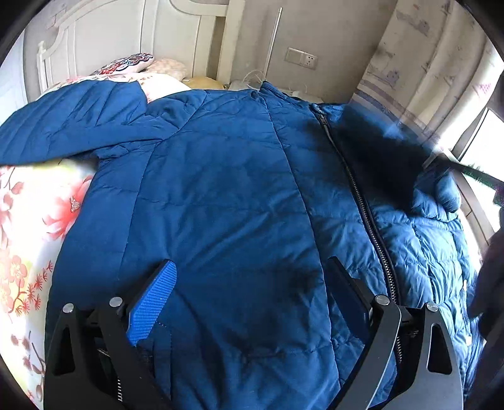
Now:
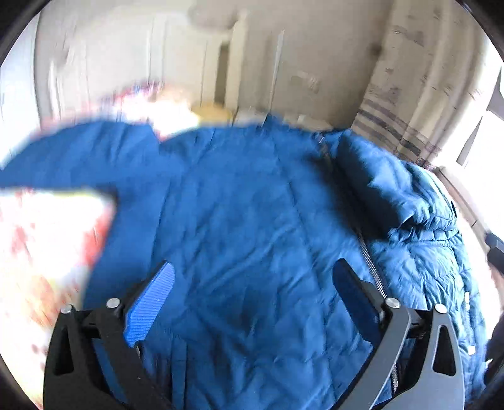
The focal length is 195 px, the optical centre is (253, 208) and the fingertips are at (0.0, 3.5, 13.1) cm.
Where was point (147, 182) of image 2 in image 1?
[130, 148]
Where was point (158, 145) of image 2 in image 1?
[146, 108]
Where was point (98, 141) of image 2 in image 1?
[81, 104]
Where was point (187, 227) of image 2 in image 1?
[172, 193]
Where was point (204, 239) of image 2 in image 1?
[190, 206]
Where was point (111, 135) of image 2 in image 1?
[95, 96]
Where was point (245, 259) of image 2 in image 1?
[237, 229]
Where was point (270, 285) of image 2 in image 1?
[268, 261]
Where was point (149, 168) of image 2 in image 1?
[134, 132]
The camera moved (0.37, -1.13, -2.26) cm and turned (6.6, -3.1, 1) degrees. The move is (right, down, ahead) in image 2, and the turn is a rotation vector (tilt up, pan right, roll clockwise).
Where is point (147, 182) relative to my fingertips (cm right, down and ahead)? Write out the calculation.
In image 1: (130, 148)
Lens distortion: too large to triangulate
Depth ≈ 19.1 cm
Right of the camera ≈ -11.7 cm
Down from the camera ≈ -2.8 cm
Offset = (right, down, depth) − fingertips = (-11.7, -2.8, 19.1) − (0.0, 3.5, 13.1) = (-11.7, -6.3, 6.0) cm
If I closed now, would that point be between the fingertips? no
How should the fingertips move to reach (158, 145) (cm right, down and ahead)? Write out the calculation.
In image 1: (146, 108)
Lens distortion: too large to triangulate
Depth ≈ 25.2 cm
Right of the camera ≈ -13.9 cm
Down from the camera ≈ -9.3 cm
Offset = (right, down, depth) − fingertips = (-13.9, -9.3, 25.2) − (0.0, 3.5, 13.1) = (-13.9, -12.8, 12.1) cm
If I closed now, would that point be between the fingertips? no
